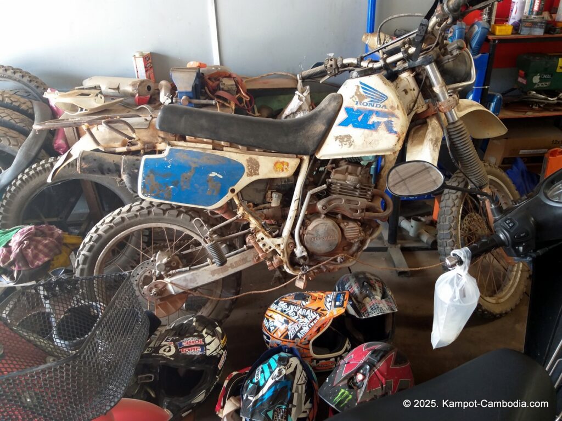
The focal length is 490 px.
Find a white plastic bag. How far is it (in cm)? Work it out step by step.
Location: (453, 301)
Opposite edges: (440, 347), (467, 248)
Apparent span = √((467 − 440)² + (347 − 248)²) = 103 px
Physical span ≈ 30.4 cm
Distance from the camera = focal length × physical span ÷ apparent span = 490 × 30.4 ÷ 103 = 144.6 cm
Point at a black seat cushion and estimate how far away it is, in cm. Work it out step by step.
Location: (254, 126)
Opposite edges: (156, 123), (328, 129)
Apparent span = √((328 − 156)² + (129 − 123)²) = 172 px
Physical span ≈ 62.3 cm
Distance from the camera = focal length × physical span ÷ apparent span = 490 × 62.3 ÷ 172 = 177.5 cm
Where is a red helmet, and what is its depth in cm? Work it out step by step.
Location: (367, 375)
Opposite edges: (320, 394), (407, 359)
Apparent span = √((407 − 320)² + (394 − 359)²) = 94 px
Physical span ≈ 32.0 cm
Distance from the camera = focal length × physical span ÷ apparent span = 490 × 32.0 ÷ 94 = 166.8 cm
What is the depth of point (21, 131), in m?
2.490
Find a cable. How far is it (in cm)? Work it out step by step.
Location: (293, 279)
Opposite edges: (169, 283), (439, 263)
Apparent span = √((439 − 169)² + (283 − 263)²) = 271 px
Physical span ≈ 113.4 cm
Distance from the camera = focal length × physical span ÷ apparent span = 490 × 113.4 ÷ 271 = 205.0 cm
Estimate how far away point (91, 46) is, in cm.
266.7
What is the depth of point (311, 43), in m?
2.815
